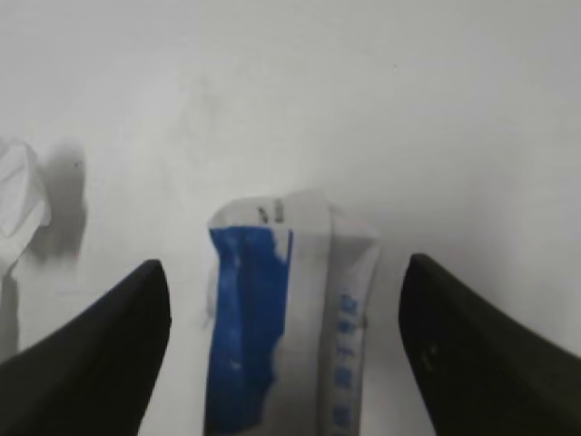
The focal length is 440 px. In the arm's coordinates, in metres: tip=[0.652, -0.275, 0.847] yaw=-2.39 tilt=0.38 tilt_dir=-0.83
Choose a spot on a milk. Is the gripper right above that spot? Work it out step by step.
Milk: pixel (286, 310)
Going straight down, the gripper lands at: (288, 295)
Gap right in the image ≈ -0.001 m
Gap up in the image ≈ 0.008 m, after correcting for the viewing angle (in raw pixels, the point is below the landing spot)
Image right, in the arm's axes = (cos(yaw), sin(yaw)) = (cos(-2.39), sin(-2.39)) = (-0.731, -0.683)
Image up, in the arm's axes = (-sin(yaw), cos(yaw)) = (0.683, -0.731)
Move = gap right · image right + gap up · image up = -0.001 · (-0.731, -0.683) + 0.008 · (0.683, -0.731) = (0.006, -0.005) m
New position = tip + move = (0.652, -0.275) + (0.006, -0.005) = (0.658, -0.280) m
Distance to move = √(0.006² + (-0.005)²) = 0.008 m
Lined up (within 0.02 m)? 0.008 < 0.02, so yes
